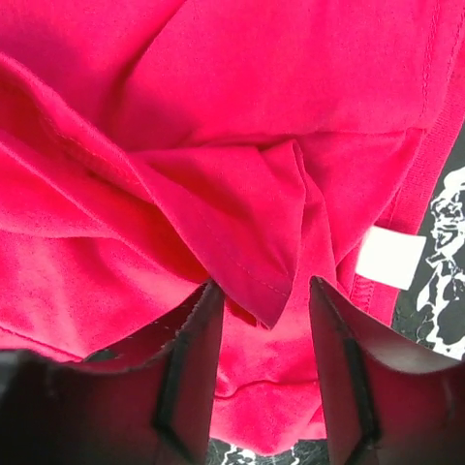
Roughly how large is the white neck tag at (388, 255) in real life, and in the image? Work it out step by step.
Actual size ≈ 2.7 cm
Endpoints: (360, 247), (417, 264)
Size in the image = √((417 - 360)² + (264 - 247)²) = 59 px
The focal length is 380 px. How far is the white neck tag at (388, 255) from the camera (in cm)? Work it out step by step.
Depth = focal length · actual size / size in the image = 380 · 2.7 / 59 = 17.4 cm
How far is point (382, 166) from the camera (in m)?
0.15
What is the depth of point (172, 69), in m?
0.13
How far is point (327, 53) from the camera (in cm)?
12.5
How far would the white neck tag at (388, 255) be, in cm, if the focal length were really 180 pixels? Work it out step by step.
Depth = focal length · actual size / size in the image = 180 · 2.7 / 59 = 8.2 cm
